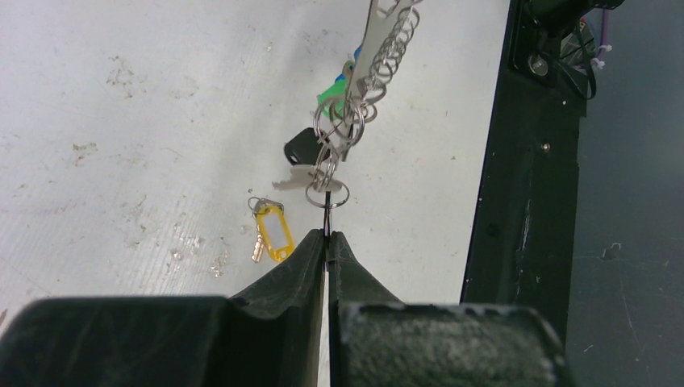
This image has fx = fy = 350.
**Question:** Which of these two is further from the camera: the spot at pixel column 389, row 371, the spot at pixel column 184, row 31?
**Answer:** the spot at pixel column 184, row 31

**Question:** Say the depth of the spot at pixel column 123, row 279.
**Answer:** 256 millimetres

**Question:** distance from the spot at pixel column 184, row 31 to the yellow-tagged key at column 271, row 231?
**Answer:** 194 millimetres

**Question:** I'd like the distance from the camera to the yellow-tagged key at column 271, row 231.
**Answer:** 293 millimetres

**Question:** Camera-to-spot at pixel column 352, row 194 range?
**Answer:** 325 millimetres

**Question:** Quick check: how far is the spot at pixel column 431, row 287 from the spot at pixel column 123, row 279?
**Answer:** 259 millimetres

